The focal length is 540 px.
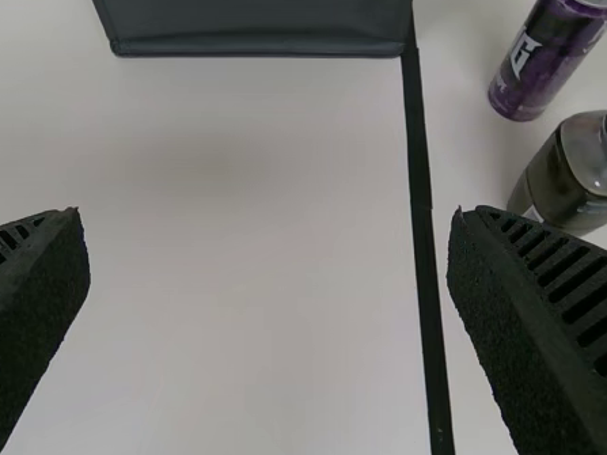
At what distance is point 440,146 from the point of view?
49.1 centimetres

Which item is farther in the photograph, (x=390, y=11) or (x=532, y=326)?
(x=390, y=11)

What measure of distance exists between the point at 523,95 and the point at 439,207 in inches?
4.97

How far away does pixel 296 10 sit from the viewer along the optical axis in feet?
1.526

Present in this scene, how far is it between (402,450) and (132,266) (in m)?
0.255

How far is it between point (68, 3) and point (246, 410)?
0.450 meters

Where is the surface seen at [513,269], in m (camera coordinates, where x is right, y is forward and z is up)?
(0.036, 0.090, -0.007)

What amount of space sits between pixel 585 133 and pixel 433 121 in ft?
0.561

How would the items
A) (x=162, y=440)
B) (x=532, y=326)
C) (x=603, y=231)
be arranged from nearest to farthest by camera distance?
(x=532, y=326), (x=162, y=440), (x=603, y=231)

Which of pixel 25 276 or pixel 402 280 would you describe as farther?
pixel 402 280

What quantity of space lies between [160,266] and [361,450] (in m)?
0.212

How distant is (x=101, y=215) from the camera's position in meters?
0.463

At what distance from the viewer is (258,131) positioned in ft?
1.620

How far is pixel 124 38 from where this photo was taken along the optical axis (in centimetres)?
50.4

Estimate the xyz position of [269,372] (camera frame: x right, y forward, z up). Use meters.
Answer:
(-0.026, 0.419, -0.111)

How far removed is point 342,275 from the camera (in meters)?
0.447

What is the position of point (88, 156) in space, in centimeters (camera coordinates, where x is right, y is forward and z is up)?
(-19.6, 48.3, 6.5)

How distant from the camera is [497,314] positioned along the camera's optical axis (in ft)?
0.295

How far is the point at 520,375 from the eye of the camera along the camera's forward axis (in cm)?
8.1

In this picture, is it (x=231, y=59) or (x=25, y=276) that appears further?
(x=231, y=59)

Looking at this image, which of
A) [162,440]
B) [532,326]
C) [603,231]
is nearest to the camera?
[532,326]

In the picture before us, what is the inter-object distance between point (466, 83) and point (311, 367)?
0.309m

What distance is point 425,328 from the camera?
43.3 centimetres
